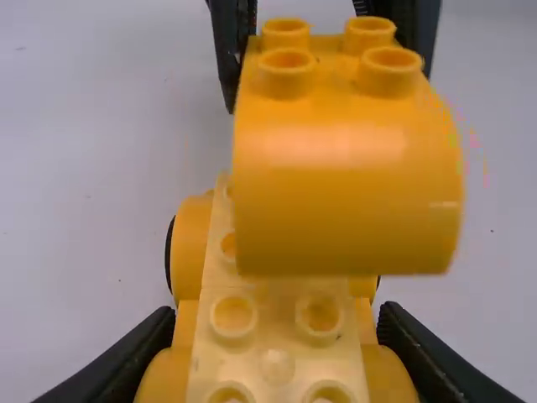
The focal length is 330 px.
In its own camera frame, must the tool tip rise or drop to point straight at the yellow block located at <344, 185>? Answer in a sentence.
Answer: Judging by the wrist camera, the tool tip reaches alignment with the yellow block located at <344, 185> by moving up.
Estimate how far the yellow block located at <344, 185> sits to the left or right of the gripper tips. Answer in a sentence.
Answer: To line the gripper up with the yellow block located at <344, 185>, it needs to move 1cm right.
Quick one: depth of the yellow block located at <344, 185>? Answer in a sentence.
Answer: The z-distance from the camera to the yellow block located at <344, 185> is 5cm.
